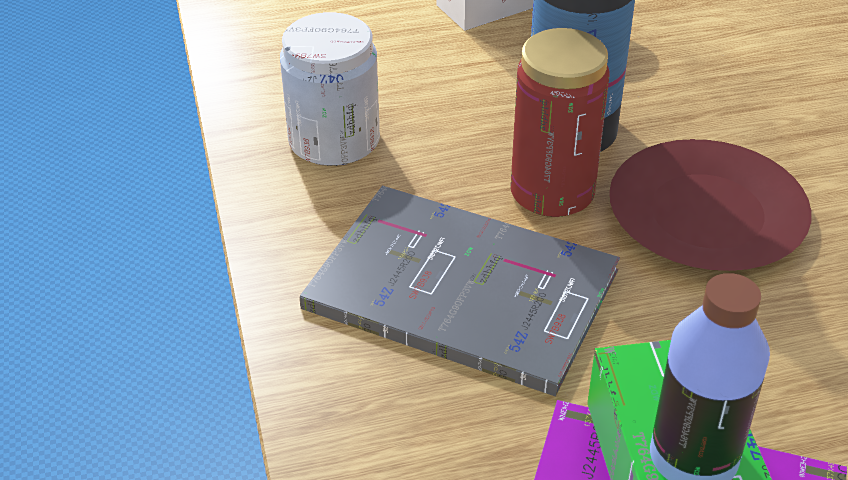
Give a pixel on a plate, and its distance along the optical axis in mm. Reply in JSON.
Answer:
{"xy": [710, 204], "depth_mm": 1080}

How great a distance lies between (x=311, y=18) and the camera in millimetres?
1095

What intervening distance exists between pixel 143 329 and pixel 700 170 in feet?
3.93

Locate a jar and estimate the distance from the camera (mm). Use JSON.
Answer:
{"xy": [330, 88], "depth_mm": 1060}

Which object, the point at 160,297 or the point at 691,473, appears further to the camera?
the point at 160,297

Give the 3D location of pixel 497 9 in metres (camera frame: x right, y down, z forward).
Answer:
(0.078, -0.244, 1.295)

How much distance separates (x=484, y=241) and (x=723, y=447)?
354 mm

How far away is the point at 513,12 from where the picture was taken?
4.296 ft

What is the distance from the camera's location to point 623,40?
3.500ft

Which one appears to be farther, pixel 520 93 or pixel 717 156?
pixel 717 156

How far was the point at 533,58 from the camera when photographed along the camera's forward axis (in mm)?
985

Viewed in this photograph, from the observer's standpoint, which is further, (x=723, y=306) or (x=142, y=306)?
(x=142, y=306)

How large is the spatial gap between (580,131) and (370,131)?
209mm

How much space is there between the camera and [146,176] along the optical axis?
2336 mm

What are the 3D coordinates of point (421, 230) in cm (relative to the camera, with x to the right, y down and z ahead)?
(-0.2, -0.8, 104.1)

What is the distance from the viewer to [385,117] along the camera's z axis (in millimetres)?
1181

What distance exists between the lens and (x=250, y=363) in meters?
0.95

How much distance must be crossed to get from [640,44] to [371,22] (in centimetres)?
28.4

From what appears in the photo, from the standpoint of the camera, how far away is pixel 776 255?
1017 millimetres
